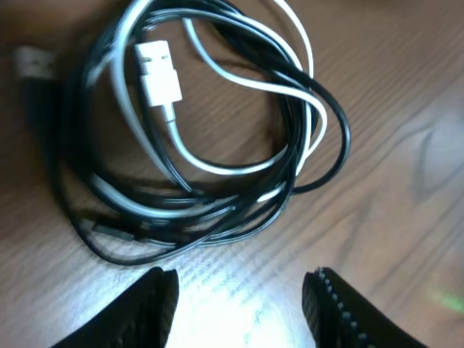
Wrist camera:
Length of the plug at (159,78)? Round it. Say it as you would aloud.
Three centimetres
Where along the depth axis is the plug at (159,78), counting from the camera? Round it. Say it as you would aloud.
Fifteen centimetres
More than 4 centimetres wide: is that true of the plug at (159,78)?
No
